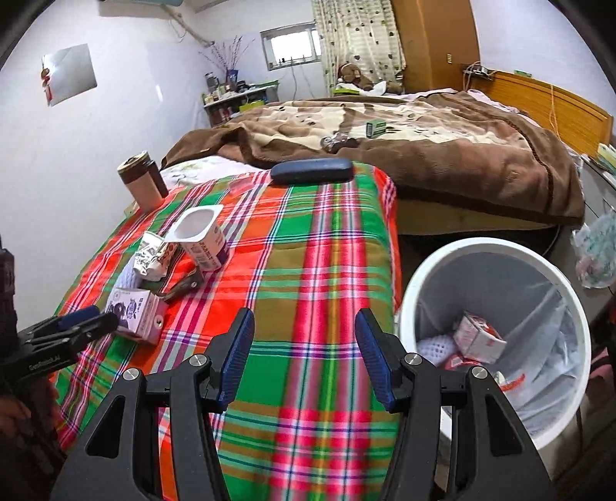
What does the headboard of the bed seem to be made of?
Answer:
Wood
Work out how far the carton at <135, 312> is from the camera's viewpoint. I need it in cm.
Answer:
19.0 cm
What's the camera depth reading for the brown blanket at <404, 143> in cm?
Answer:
60.6 cm
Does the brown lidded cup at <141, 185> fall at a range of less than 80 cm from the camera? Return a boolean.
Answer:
true
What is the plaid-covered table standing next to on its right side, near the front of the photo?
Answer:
It is next to a round white bin with a liner inside.
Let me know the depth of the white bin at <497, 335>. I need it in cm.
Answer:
20.0 cm
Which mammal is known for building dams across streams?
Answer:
The beaver is known for building dams across streams.
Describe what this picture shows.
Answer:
A bedroom with a table under a colourful checked cloth holding a few small items, a lined bin beside it, an unmade bed behind, and dark gripper parts at the front.
